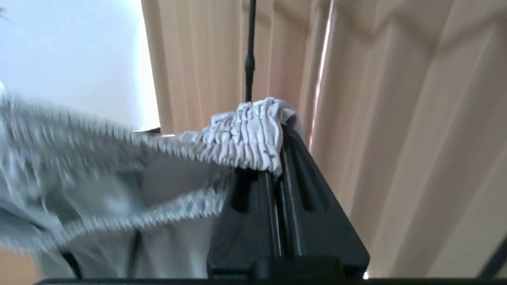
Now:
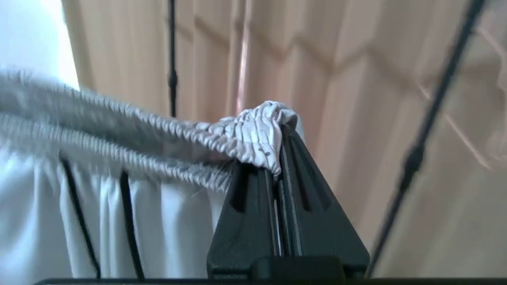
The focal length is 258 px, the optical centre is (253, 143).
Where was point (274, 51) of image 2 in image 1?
[363, 30]
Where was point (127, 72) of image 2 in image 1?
[201, 60]
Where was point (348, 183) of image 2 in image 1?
[447, 179]
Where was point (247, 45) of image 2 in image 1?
[331, 24]
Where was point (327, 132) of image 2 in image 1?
[424, 121]
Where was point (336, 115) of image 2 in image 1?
[438, 102]
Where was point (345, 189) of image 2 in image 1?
[442, 186]
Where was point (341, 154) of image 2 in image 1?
[442, 146]
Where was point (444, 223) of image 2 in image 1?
out of view
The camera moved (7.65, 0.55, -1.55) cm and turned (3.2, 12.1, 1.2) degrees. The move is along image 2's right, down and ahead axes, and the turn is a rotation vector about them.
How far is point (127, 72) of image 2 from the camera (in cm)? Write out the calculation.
Match in image 1: (201, 60)
Lens distortion: small
Without the rotation = (201, 60) rotated by (-3.2, -12.1, -1.2) degrees = (141, 72)
Shift in x = 141 − 127 = 14 px
Pixels from centre = 141 − 253 = -112 px
Depth = (focal length × move right − pixels from centre × move ahead) / shift = (258 × 7.65 − (-112) × (-1.55)) / 14 = (1973.7 − 173.6) / 14 = 1800.1 / 14 = 128.6 cm
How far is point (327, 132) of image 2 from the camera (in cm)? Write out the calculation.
Match in image 1: (424, 121)
Lens distortion: small
Without the rotation = (424, 121) rotated by (-3.2, -12.1, -1.2) degrees = (354, 134)
Shift in x = 354 − 327 = 27 px
Pixels from centre = 354 − 253 = 101 px
Depth = (focal length × move right − pixels from centre × move ahead) / shift = (258 × 7.65 − 101 × (-1.55)) / 27 = (1973.7 − (-156.55)) / 27 = 2130.25 / 27 = 78.9 cm
